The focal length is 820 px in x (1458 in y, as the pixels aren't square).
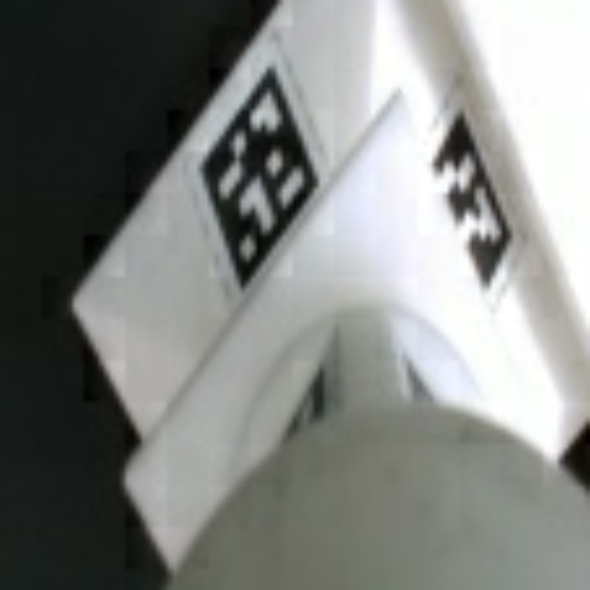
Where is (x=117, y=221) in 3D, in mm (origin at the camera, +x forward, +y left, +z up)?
(191, 40, 9)

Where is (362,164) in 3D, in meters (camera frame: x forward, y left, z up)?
(0.126, -0.010, 0.011)

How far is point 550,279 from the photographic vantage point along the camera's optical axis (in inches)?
7.04

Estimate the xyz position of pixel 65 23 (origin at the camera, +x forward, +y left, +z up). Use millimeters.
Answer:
(186, 50, 33)

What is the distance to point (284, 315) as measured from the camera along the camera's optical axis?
0.129 meters

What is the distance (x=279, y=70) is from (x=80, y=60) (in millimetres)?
46

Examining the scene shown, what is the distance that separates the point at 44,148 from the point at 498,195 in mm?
101

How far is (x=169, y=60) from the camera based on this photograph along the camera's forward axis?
0.187 meters

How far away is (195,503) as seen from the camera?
0.440 feet

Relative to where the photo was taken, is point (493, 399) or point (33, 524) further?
point (33, 524)

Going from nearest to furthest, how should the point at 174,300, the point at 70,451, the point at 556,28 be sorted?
the point at 556,28
the point at 174,300
the point at 70,451

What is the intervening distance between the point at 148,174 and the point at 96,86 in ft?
0.051

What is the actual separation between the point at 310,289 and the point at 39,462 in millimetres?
97

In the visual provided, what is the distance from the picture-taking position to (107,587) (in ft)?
0.667

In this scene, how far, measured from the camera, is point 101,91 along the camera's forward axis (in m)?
0.188

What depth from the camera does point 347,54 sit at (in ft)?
0.559

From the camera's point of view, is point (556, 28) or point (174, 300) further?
point (174, 300)

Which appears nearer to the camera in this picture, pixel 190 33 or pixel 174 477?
pixel 174 477

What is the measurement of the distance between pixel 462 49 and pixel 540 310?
36 millimetres

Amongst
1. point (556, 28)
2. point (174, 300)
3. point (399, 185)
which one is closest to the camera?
point (399, 185)

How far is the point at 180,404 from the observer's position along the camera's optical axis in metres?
0.133

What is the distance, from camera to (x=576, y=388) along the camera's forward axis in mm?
181

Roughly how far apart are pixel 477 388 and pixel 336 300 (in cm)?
2.4
